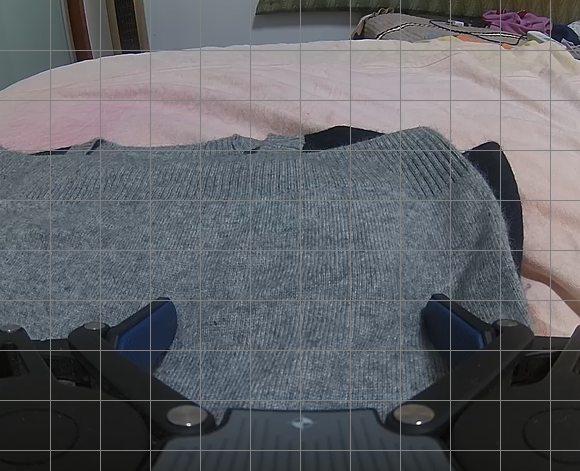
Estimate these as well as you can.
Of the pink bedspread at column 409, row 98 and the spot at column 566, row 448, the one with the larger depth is the pink bedspread at column 409, row 98.
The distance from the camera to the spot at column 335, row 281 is 14.3 centimeters.
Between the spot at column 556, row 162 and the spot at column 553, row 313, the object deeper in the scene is the spot at column 556, row 162.
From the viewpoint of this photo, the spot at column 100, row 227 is 16.5 centimeters away.
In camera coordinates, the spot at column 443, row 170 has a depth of 18.2 centimeters.
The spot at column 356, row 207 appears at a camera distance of 16.8 centimeters.
